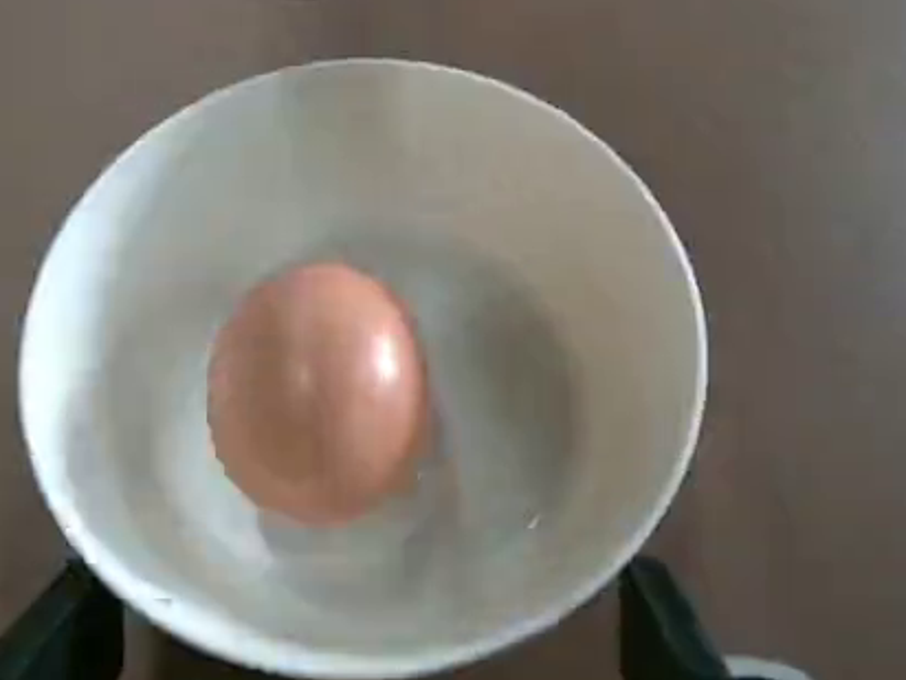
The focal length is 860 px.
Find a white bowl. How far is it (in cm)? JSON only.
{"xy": [597, 227], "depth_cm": 17.0}
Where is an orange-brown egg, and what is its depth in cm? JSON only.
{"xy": [317, 395], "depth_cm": 14.9}
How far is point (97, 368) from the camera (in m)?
0.15
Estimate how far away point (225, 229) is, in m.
0.18
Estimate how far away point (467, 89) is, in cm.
17.4
